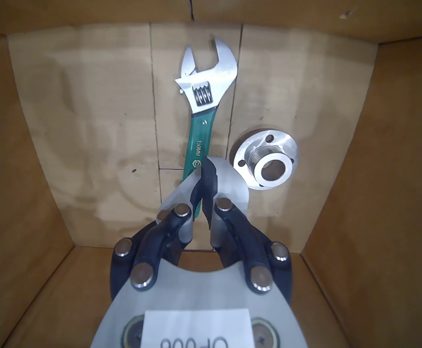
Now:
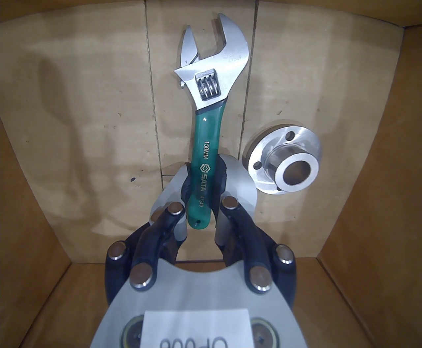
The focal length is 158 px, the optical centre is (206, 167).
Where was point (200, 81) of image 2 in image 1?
moved
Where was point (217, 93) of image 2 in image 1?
moved
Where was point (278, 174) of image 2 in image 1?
moved
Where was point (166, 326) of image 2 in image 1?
on the gripper
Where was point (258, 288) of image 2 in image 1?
on the gripper
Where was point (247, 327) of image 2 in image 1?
on the gripper
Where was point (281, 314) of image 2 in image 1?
on the gripper
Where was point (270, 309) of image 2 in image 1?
on the gripper
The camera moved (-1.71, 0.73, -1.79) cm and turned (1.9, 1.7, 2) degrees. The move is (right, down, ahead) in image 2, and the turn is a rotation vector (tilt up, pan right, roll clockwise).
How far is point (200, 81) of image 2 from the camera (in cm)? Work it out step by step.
Match in image 1: it moved, so can't triangulate
Depth by eye ≈ 10.5 cm
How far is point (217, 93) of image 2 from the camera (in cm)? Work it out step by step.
Match in image 1: it moved, so can't triangulate
Depth by eye ≈ 10.9 cm
